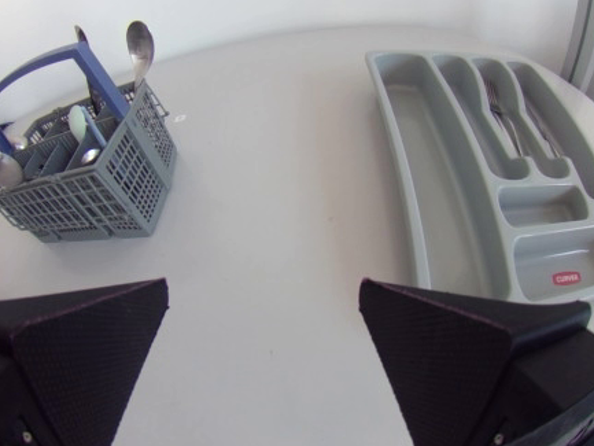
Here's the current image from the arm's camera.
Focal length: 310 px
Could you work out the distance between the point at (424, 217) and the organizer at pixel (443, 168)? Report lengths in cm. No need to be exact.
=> About 7 cm
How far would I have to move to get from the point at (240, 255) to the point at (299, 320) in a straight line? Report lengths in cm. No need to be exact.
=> About 9 cm
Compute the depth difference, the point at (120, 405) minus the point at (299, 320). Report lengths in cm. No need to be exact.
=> About -19 cm
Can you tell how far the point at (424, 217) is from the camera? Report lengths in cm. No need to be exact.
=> About 29 cm
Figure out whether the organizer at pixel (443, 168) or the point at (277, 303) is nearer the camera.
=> The point at (277, 303)
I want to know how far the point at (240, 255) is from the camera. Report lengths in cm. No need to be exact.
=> About 30 cm
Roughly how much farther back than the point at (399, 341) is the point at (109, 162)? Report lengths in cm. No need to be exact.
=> About 16 cm
